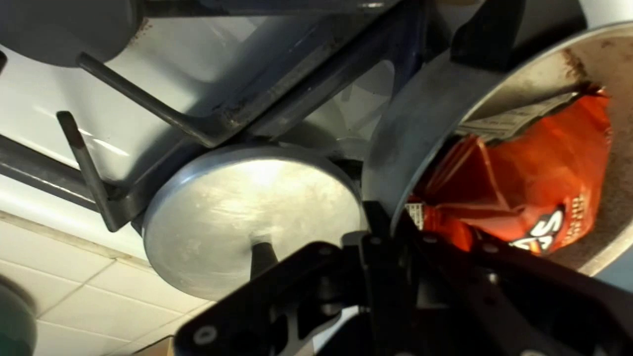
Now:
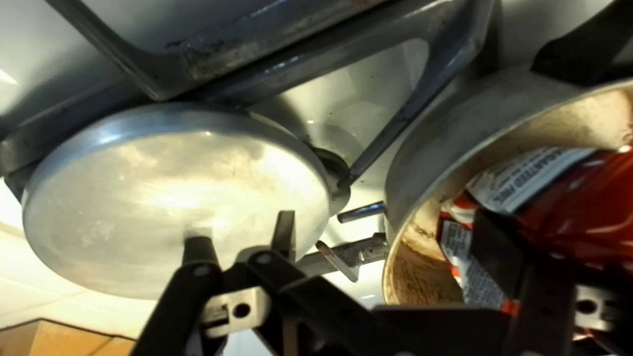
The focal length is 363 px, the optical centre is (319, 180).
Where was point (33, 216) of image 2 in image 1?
[149, 242]
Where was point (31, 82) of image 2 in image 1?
[138, 152]
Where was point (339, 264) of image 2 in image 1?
hidden
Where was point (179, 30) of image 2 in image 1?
[221, 96]
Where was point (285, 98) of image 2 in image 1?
[309, 125]
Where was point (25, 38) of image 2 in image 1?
[130, 125]
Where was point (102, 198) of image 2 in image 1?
[188, 222]
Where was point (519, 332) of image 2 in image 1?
on the gripper
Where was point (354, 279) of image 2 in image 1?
hidden
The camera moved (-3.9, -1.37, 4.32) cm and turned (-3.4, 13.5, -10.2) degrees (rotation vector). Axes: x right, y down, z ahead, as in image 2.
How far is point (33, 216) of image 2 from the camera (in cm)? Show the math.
In image 1: (149, 242)
Lens distortion: small
With the camera's turn undone = (149, 242) rotated by (3.4, -13.5, 10.2) degrees = (23, 184)
Disparity in y = 184 − 216 = -32 px
Pixels from centre = 184 − 180 = 4 px
Depth = (focal length × move down − pixels from centre × move ahead) / disparity = (363 × (-1.37) − 4 × 4.32) / (-32) = (-497.31 − 17.28) / (-32) = -514.59 / (-32) = 16.1 cm
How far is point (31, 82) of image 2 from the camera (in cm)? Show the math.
In image 1: (138, 152)
Lens distortion: small
With the camera's turn undone = (138, 152) rotated by (3.4, -13.5, 10.2) degrees = (24, 78)
Disparity in x = 24 − 31 = -7 px, too small to triangulate
Depth by eye ≈ 17.7 cm
